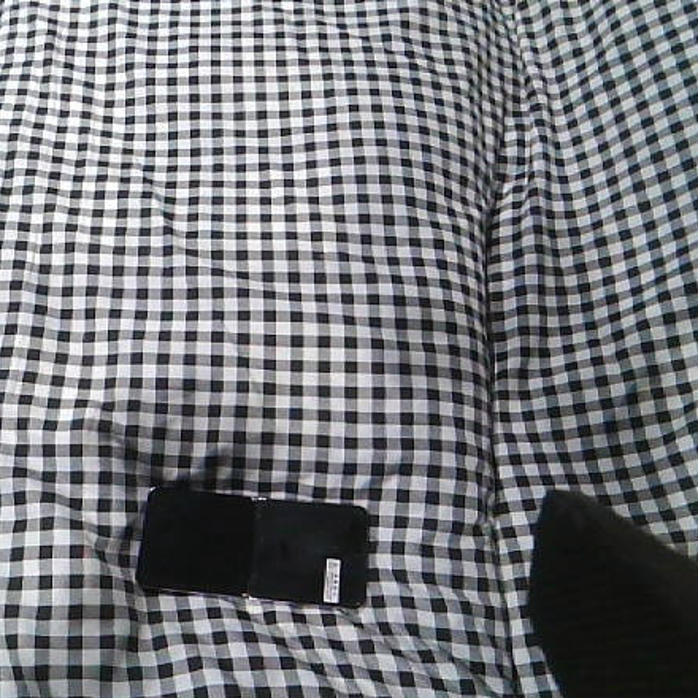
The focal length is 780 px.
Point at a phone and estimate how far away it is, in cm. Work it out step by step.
Pixel: (213, 543)
Edges: (141, 537), (367, 555)
Span in the image = √((367 - 141)² + (555 - 537)²) = 227 px
True span ≈ 16.8 cm
Distance = focal length · true span / span in the image = 780 · 16.8 / 227 = 57.7 cm
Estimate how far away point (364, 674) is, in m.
0.53
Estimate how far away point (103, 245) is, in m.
0.67
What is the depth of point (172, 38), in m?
0.79
